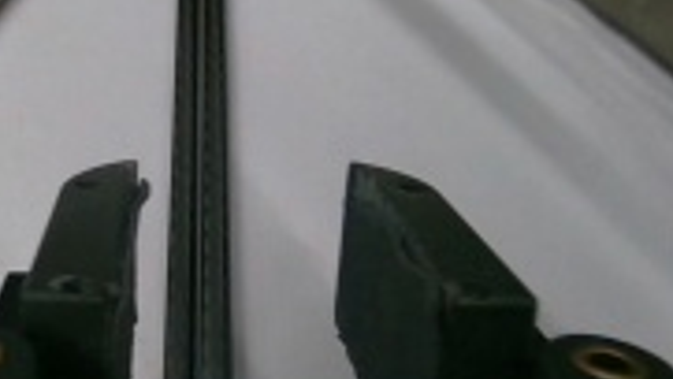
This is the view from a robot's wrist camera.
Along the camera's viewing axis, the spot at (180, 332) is 5.8 inches out.
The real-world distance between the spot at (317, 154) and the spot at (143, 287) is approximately 1.8 inches.
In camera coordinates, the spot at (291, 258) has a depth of 6.2 inches.
